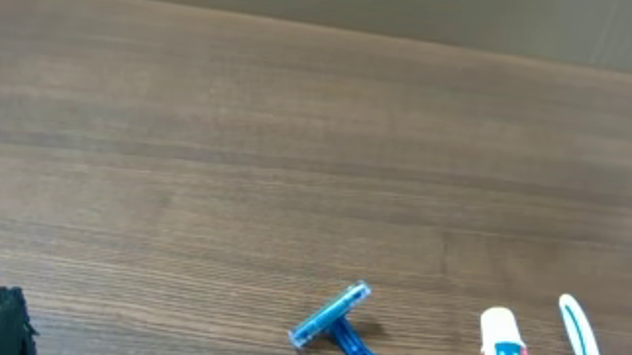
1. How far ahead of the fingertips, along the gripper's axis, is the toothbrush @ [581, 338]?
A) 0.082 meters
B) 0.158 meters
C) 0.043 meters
B)
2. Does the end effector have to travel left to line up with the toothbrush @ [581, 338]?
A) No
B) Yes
A)
